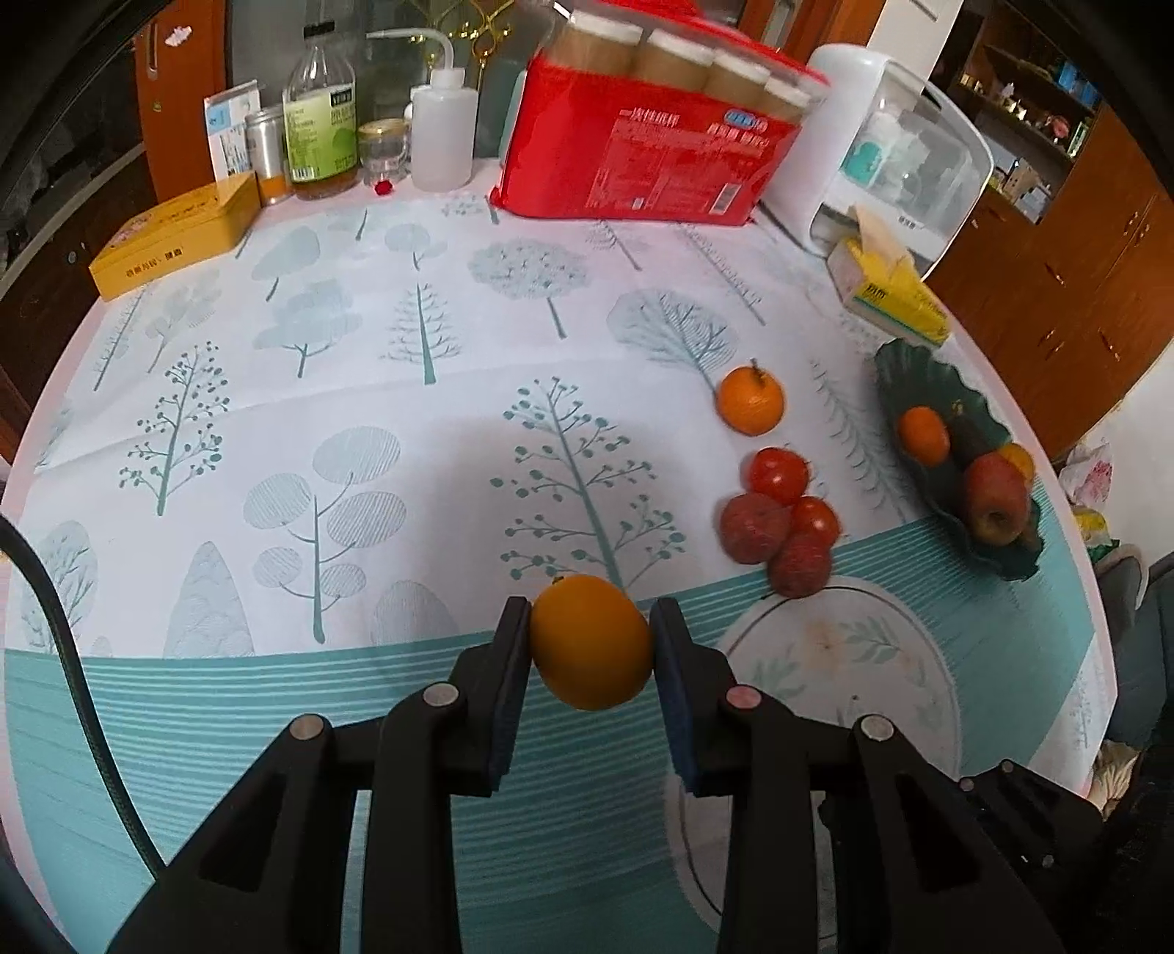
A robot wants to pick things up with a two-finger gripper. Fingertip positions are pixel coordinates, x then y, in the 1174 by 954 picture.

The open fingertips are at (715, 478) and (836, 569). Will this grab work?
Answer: Yes

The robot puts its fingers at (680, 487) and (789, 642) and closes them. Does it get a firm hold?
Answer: No

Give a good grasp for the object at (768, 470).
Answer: [[723, 462], [828, 599]]

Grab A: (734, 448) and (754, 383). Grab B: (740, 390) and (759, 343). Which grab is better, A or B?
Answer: A

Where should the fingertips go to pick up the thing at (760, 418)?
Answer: [[685, 384], [799, 437]]

